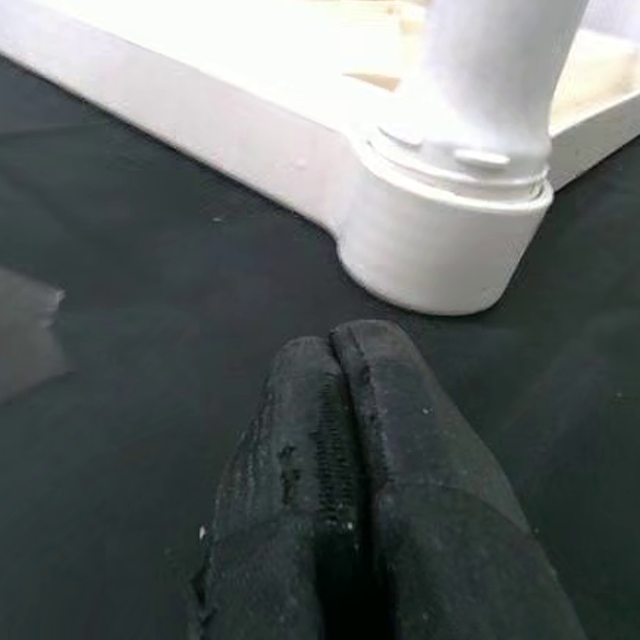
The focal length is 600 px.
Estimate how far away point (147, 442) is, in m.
0.135
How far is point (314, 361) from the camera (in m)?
0.075
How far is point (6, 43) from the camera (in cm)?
30.1
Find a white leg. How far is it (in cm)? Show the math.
Location: (451, 198)
Endpoints: (395, 93), (547, 131)
Size in pixels = sqrt((547 - 395)**2 + (131 - 93)**2) = 157 px
Actual size ~ 4.4 cm
Depth = focal length * actual size / size in pixels = 600 * 4.4 / 157 = 16.8 cm
